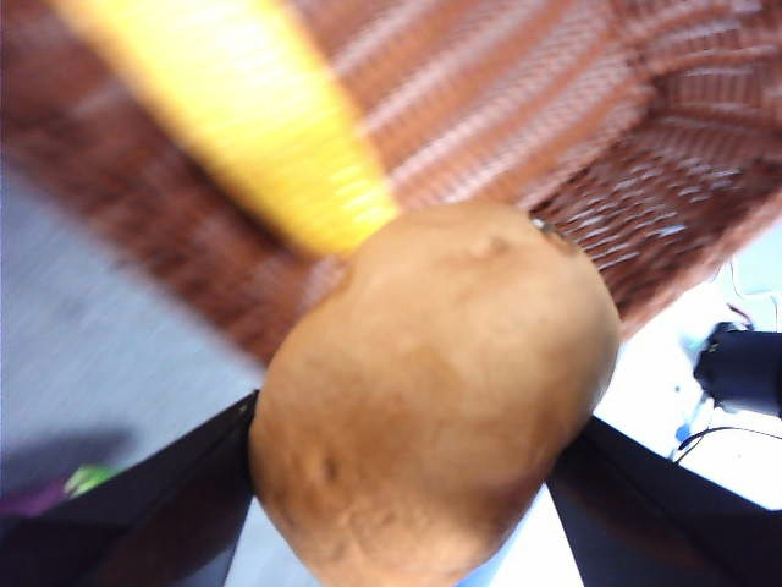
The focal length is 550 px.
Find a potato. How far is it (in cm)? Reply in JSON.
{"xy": [434, 393], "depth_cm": 8.1}
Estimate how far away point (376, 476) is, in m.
0.084
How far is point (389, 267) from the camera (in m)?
0.090
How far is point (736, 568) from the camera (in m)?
0.065
